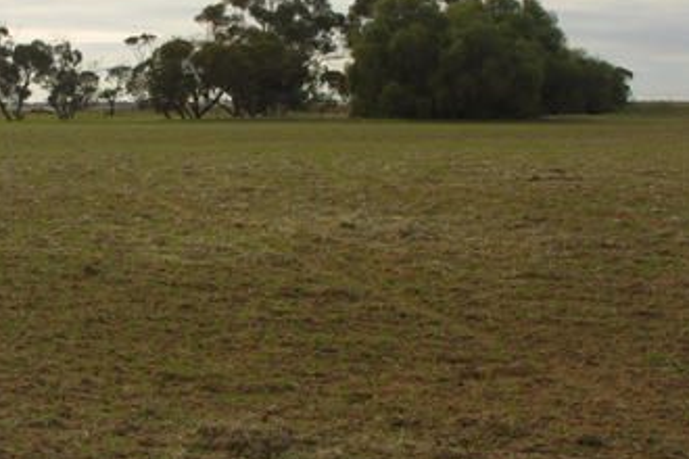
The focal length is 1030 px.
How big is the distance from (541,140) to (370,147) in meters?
7.91

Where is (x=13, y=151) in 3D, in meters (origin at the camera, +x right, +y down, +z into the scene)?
(-12.26, -2.90, 37.20)

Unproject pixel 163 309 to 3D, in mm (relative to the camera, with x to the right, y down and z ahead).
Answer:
(-2087, 932, 11800)

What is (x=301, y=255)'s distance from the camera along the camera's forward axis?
1493 cm

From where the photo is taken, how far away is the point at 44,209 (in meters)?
19.2

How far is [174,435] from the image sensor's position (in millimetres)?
7828

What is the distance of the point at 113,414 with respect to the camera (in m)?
8.27

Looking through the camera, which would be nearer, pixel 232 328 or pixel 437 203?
pixel 232 328

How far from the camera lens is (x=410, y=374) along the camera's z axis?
970 cm

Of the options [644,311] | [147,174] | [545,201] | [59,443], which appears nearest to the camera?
[59,443]

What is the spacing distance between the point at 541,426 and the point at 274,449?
7.34 feet

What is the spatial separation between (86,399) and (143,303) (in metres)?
3.52

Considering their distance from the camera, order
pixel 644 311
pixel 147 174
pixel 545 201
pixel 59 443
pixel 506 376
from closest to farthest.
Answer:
pixel 59 443, pixel 506 376, pixel 644 311, pixel 545 201, pixel 147 174

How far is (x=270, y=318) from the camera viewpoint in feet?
38.0

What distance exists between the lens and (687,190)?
69.0ft

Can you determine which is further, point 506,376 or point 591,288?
point 591,288

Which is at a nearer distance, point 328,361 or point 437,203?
point 328,361

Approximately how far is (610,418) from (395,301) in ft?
13.4

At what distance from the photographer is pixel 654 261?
14.5 metres

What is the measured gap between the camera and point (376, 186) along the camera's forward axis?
23.3 metres

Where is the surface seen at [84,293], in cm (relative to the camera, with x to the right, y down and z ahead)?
(-320, 79, 1248)

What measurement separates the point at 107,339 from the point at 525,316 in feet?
15.3

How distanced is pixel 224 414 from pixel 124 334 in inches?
107
